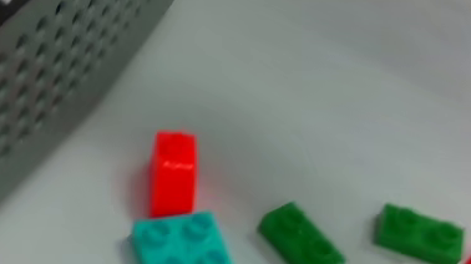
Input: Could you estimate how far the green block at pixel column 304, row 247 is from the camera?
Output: ~27.9 cm
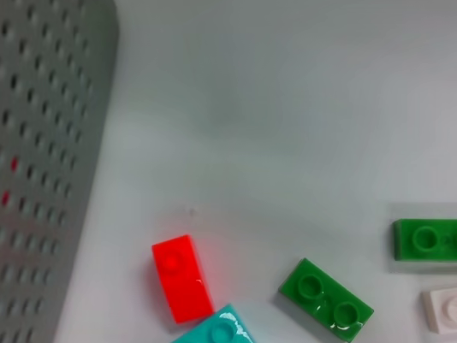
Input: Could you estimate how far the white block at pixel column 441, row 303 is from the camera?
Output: ~19.0 cm
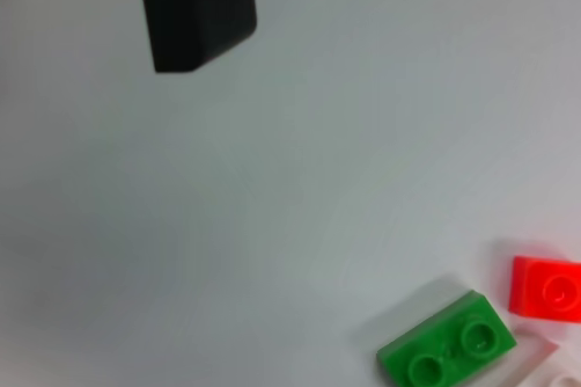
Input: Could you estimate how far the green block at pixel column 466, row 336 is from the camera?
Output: ~18.2 cm
